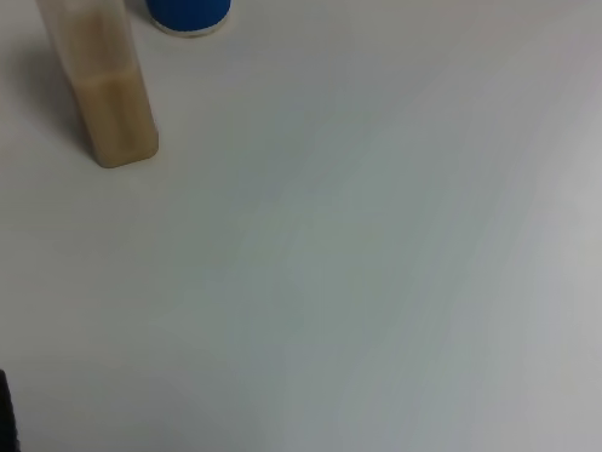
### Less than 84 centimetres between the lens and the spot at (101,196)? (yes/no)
yes

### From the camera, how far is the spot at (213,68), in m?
Measured from the camera, the spot at (213,68) is 0.499 metres away.

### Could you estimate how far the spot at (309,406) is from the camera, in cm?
The distance from the camera to the spot at (309,406) is 34.8 centimetres.

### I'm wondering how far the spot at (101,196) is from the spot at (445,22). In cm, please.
The real-world distance between the spot at (445,22) and the spot at (101,196) is approximately 27.6 centimetres.

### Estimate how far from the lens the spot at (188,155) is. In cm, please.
The range from the camera to the spot at (188,155) is 44.9 centimetres.

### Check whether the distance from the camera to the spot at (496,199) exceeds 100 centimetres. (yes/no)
no

